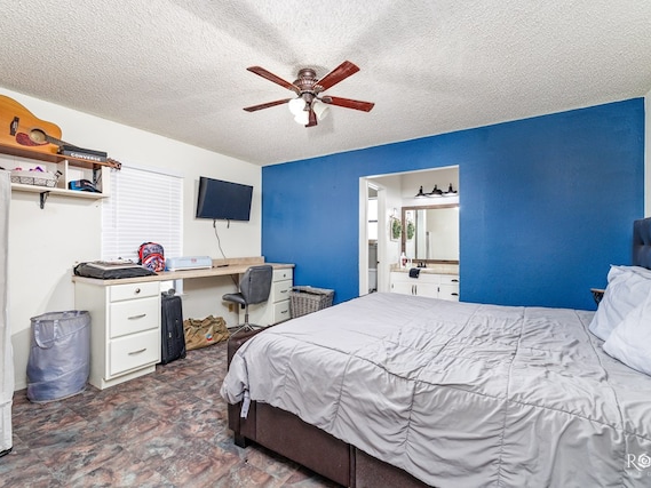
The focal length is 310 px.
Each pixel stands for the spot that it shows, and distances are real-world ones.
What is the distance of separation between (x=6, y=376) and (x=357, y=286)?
3.20 m

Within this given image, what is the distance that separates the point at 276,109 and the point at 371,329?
83.0 inches

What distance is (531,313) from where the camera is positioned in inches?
86.7

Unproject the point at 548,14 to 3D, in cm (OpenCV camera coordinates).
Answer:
(115, -119, 162)

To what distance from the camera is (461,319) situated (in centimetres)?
208

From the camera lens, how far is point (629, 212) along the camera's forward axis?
2609mm

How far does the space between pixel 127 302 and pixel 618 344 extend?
3202mm

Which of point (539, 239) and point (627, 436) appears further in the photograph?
point (539, 239)

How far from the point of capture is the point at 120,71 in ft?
7.13

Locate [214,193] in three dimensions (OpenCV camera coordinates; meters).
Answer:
(-1.43, -0.65, 3.97)

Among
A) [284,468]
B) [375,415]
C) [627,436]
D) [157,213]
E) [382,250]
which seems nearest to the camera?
[627,436]

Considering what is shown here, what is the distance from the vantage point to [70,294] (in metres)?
2.81

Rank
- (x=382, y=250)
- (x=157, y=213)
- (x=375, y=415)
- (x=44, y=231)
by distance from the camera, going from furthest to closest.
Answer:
(x=382, y=250) > (x=157, y=213) > (x=44, y=231) > (x=375, y=415)

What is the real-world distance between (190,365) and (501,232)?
334 centimetres

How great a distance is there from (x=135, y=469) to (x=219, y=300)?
261 cm

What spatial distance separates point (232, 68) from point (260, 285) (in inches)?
92.1

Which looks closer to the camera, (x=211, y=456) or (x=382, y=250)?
(x=211, y=456)

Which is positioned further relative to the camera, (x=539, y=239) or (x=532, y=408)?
(x=539, y=239)

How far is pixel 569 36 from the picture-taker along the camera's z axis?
1780 mm

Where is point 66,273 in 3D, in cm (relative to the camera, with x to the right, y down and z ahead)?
(-234, 27, 279)

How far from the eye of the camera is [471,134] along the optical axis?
3.25 m

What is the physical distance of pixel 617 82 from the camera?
2.31 metres

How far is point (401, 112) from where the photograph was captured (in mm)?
2860
